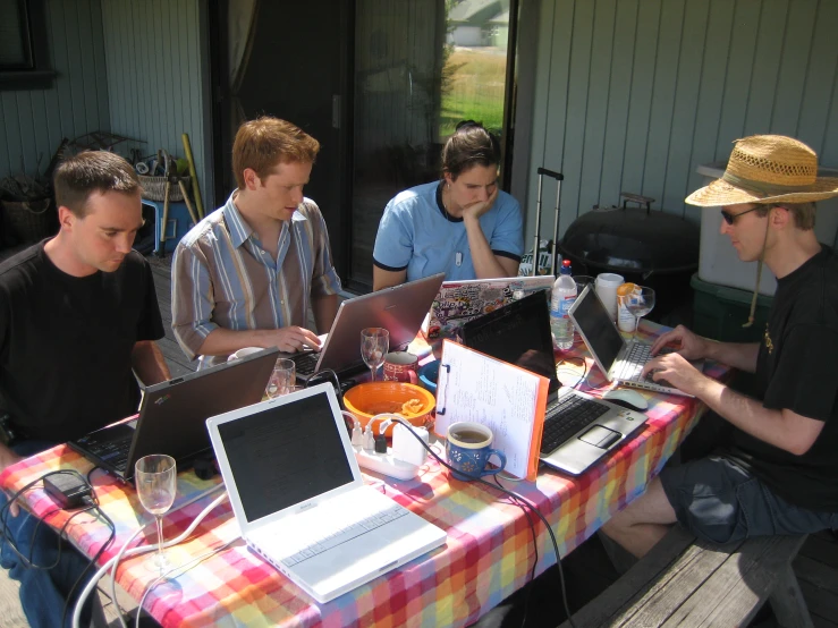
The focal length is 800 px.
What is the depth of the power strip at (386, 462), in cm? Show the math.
Edges: (354, 453), (417, 474)
Physical size: about 15.9 cm
Size in the image = sqrt((417 - 354)^2 + (474 - 453)^2) = 66 px
Distance = focal length * physical size / size in the image = 800 * 15.9 / 66 = 192.7 cm
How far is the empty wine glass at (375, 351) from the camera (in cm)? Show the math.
Edges: (375, 327), (375, 381)
Physical size: about 15.3 cm
Size in the image = 381 - 327 = 54 px
Distance = focal length * physical size / size in the image = 800 * 15.3 / 54 = 226.7 cm
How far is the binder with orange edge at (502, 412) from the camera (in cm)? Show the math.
Edges: (445, 340), (533, 480)
Physical size: about 38.7 cm
Size in the image = sqrt((533 - 445)^2 + (480 - 340)^2) = 165 px
Distance = focal length * physical size / size in the image = 800 * 38.7 / 165 = 187.6 cm
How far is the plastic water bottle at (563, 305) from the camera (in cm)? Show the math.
Edges: (568, 258), (559, 349)
Physical size: about 31.6 cm
Size in the image = sqrt((568 - 559)^2 + (349 - 258)^2) = 91 px
Distance = focal length * physical size / size in the image = 800 * 31.6 / 91 = 277.8 cm
